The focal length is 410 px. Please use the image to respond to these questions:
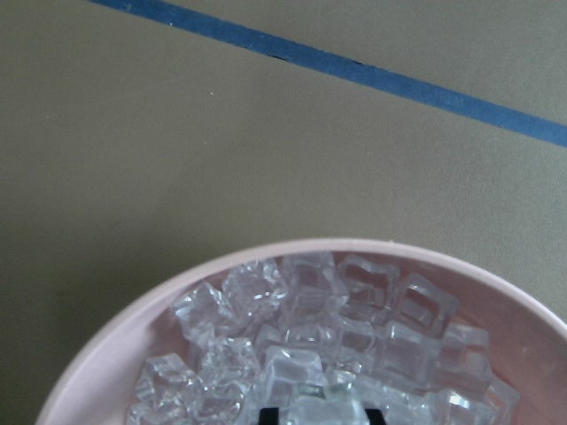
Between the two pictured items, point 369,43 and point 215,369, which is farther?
point 369,43

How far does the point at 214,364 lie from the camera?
172 mm

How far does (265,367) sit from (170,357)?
0.144 ft

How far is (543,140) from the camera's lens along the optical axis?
206mm

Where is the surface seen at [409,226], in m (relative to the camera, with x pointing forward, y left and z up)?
(0.213, -0.065, -0.008)

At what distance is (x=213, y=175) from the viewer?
0.21 m

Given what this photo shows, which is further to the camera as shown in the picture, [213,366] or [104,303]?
[104,303]

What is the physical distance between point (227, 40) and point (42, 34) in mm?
92

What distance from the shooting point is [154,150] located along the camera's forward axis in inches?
8.26

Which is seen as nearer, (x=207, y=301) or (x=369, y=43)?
(x=207, y=301)

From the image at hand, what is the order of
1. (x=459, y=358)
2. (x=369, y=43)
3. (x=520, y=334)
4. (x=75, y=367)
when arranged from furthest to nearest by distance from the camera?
(x=369, y=43) → (x=459, y=358) → (x=520, y=334) → (x=75, y=367)

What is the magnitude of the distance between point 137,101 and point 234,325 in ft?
0.40

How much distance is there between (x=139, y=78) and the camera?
8.08 inches

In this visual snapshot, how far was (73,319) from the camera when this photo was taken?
22.2 centimetres

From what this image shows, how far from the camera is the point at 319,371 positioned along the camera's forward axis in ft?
0.54

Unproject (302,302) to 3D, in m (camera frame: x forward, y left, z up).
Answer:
(0.164, -0.007, -0.037)

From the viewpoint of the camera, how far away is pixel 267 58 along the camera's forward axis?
20.3cm

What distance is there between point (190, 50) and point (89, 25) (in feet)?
0.17

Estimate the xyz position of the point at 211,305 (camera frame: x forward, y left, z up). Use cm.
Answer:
(16.2, 2.9, -3.7)

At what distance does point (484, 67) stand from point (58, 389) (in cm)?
22.3

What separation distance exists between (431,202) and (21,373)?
0.792 feet

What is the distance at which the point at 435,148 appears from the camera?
0.21 m

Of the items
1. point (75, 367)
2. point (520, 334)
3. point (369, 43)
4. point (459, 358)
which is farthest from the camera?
point (369, 43)
